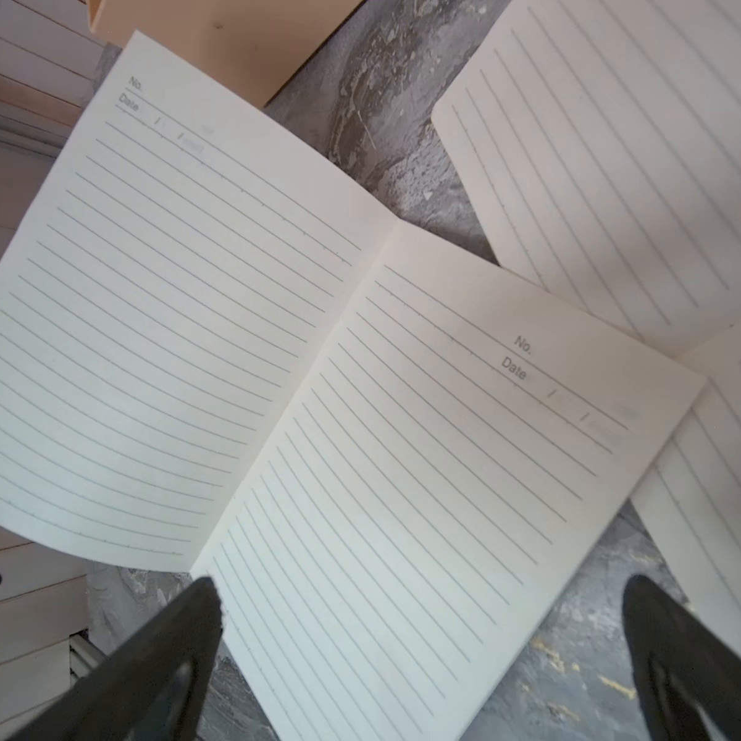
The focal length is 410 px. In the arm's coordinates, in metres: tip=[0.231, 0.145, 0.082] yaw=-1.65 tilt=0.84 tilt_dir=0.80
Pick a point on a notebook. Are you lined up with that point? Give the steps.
Notebook: pixel (304, 352)
Where the gripper would land if it went straight down: (557, 522)
Error right in the image ≈ -0.129 m
Error up in the image ≈ 0.060 m
Image right, in the arm's axes = (cos(yaw), sin(yaw)) = (cos(-1.65), sin(-1.65)) = (-0.079, -0.997)
Image up, in the arm's axes = (-sin(yaw), cos(yaw)) = (0.997, -0.079)
Move = error right * image right + error up * image up = -0.129 * (-0.079, -0.997) + 0.060 * (0.997, -0.079) = (0.070, 0.124) m
Goal = tip + move = (0.231, 0.145) + (0.070, 0.124) = (0.301, 0.269) m
Length of the move = sqrt(0.070^2 + 0.124^2) = 0.142 m
Lined up (within 0.02 m)? 0.142 >= 0.02, so no
